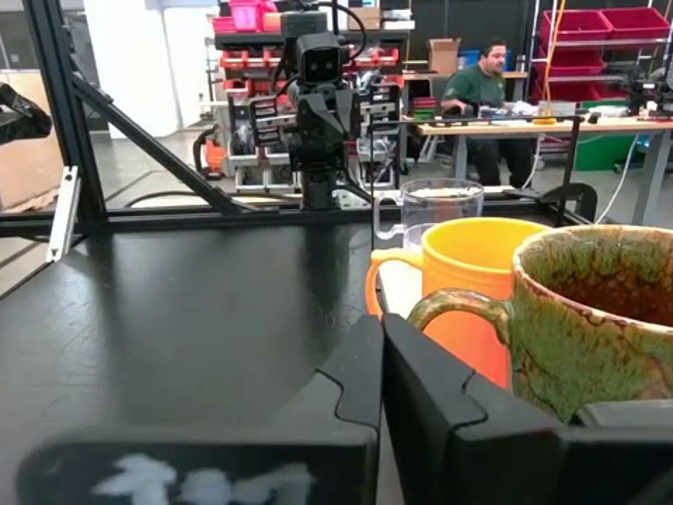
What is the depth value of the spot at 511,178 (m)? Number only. 2.57
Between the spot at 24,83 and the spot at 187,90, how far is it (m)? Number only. 2.10
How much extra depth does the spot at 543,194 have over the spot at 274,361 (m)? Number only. 0.34
